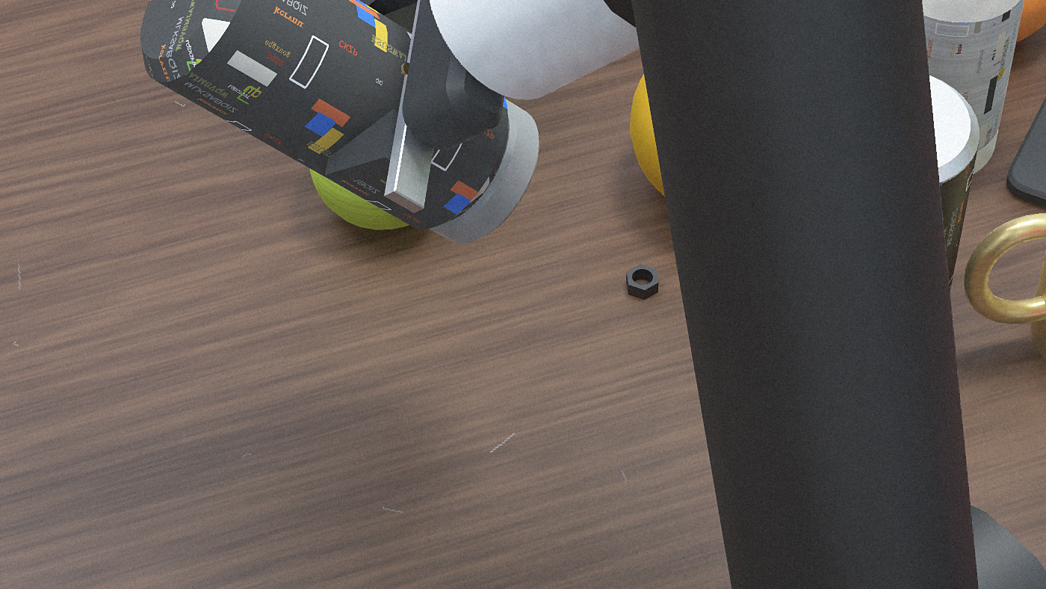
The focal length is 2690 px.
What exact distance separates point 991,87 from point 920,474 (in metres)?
0.414

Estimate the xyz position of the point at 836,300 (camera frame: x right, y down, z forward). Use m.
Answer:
(0.085, 0.002, 0.730)

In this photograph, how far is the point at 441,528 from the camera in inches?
42.15

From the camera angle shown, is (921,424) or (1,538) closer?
(921,424)

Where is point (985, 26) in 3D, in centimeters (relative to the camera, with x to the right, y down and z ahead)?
(19.2, -11.2, 112.2)

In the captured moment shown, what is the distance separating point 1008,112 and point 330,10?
40.4cm

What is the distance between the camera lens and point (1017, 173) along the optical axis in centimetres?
118.6

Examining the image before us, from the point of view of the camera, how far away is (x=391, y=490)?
1.083 metres

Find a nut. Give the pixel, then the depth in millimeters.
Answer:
(642,274), 1154 millimeters

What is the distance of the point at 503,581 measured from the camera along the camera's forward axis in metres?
1.054

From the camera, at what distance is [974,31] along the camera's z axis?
1.123 metres

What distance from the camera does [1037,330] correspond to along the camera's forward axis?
44.41 inches

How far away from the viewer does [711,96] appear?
69.7 centimetres

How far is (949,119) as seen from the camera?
1.049 meters

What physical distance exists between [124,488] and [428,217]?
0.192m

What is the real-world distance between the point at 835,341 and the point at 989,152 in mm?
481

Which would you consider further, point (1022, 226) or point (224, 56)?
point (1022, 226)

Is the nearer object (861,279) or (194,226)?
(861,279)
